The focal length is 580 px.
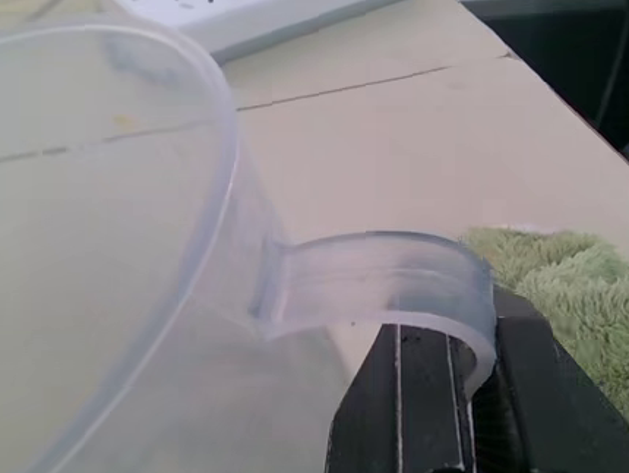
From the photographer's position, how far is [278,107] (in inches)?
11.22

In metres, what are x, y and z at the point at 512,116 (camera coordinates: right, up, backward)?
(0.098, 0.059, -0.283)

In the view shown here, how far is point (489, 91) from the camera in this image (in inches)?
11.75

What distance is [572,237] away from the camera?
0.128 metres

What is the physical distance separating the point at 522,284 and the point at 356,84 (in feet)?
0.672

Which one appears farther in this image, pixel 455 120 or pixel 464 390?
pixel 455 120

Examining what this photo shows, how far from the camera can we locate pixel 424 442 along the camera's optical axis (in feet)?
0.194

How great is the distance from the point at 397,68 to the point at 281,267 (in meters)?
0.257

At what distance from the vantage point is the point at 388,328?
7.4cm

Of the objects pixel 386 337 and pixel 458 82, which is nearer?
pixel 386 337

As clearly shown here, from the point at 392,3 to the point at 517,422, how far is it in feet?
1.135

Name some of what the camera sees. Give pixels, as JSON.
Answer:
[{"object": "small clear plastic measuring cup", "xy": [59, 283]}]

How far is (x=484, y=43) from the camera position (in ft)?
1.089

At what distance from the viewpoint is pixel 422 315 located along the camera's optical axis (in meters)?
0.072

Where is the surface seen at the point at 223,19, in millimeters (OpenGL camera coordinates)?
(-47, 112, -312)

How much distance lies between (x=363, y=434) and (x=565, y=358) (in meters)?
0.027

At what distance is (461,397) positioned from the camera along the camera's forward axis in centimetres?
6.4
